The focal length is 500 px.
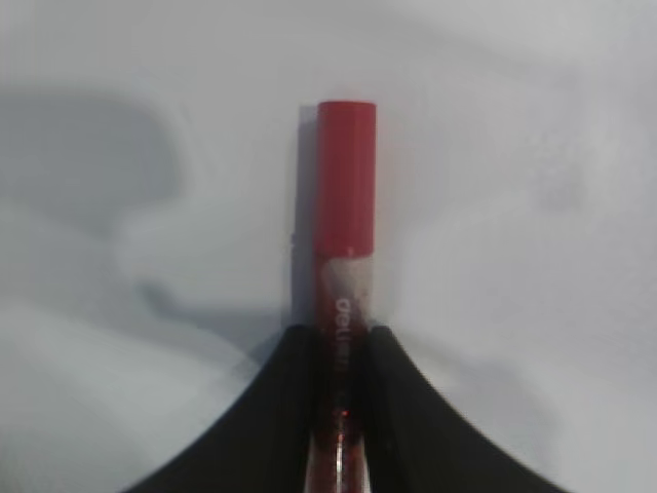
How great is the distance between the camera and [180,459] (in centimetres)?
6.9

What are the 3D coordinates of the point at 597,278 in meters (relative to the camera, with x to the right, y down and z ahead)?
(0.064, 0.012, 0.121)

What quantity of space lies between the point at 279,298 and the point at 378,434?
40 millimetres

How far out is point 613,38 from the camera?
0.11 meters

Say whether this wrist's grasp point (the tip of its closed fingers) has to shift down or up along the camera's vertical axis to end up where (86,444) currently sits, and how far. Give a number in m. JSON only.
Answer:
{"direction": "down", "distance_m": 0.022}

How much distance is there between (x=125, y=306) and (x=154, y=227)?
0.81 inches

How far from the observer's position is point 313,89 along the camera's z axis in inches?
4.48

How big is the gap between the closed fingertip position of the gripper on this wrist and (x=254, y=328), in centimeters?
2.2

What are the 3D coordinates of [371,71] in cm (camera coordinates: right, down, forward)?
(0.9, -3.5, 11.3)

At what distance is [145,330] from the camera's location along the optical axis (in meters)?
0.12

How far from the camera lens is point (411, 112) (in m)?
0.12

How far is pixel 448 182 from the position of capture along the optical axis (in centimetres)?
11.7

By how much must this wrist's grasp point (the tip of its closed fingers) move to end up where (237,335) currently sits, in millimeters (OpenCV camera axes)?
(-24, -6, 2)

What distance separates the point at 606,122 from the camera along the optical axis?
115mm

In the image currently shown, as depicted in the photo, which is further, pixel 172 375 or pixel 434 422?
pixel 172 375

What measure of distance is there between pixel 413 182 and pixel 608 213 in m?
0.05

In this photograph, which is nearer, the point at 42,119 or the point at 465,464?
the point at 465,464

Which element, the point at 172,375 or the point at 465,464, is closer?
the point at 465,464

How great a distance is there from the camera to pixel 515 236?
11.9cm

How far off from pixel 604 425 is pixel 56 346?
136 mm

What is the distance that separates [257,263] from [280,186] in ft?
0.06

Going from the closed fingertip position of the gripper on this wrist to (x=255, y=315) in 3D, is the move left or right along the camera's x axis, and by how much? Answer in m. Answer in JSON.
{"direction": "left", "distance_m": 0.020}

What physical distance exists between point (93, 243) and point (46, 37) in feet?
0.15

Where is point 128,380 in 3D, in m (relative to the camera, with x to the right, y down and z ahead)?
(-0.049, 0.037, 0.125)

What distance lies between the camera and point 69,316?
4.80 inches
